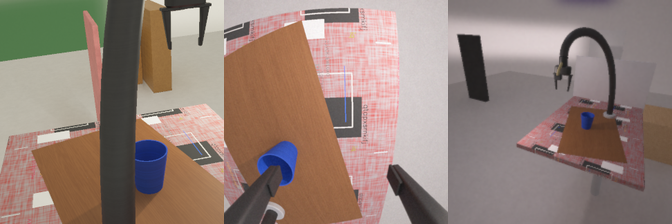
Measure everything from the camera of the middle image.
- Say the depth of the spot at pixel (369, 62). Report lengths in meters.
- roughly 0.322 meters
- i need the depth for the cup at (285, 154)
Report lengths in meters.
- roughly 0.296 meters
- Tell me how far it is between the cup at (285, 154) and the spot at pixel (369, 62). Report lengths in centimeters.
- roughly 27.8 centimeters
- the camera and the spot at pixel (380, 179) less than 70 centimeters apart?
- yes
